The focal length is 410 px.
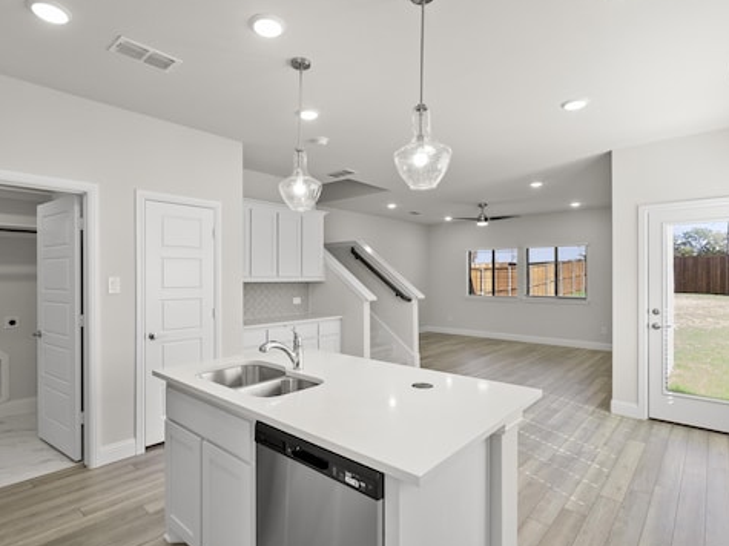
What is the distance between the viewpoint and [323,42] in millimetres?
2335

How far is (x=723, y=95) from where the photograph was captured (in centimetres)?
314

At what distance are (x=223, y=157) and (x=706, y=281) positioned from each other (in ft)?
14.9

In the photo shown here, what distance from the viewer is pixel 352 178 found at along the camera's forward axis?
5.50 metres

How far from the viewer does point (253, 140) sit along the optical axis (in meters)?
3.91

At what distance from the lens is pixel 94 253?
2983mm

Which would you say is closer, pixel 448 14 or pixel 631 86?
pixel 448 14

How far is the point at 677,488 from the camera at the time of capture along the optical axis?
283 cm

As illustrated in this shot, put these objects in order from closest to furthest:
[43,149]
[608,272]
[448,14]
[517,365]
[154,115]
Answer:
[448,14]
[43,149]
[154,115]
[517,365]
[608,272]

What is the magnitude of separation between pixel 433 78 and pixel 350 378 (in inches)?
79.4

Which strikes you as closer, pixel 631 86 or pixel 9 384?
pixel 631 86

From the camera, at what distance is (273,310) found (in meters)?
5.59

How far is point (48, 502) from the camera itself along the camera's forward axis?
2.48m

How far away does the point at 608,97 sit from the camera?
3.13 m

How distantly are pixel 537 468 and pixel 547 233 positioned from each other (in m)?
6.39

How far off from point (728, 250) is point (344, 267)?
4.32 meters

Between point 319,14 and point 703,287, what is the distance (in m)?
3.99

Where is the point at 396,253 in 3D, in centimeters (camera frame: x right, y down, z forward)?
(69, -42, 928)

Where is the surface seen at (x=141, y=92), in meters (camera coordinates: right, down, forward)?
(-1.60, -1.29, 2.89)

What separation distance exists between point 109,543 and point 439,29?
325 cm

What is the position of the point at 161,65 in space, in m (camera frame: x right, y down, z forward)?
(-1.27, -1.30, 2.53)

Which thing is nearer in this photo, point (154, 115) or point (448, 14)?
point (448, 14)

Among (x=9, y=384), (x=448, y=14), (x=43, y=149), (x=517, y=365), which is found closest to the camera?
(x=448, y=14)
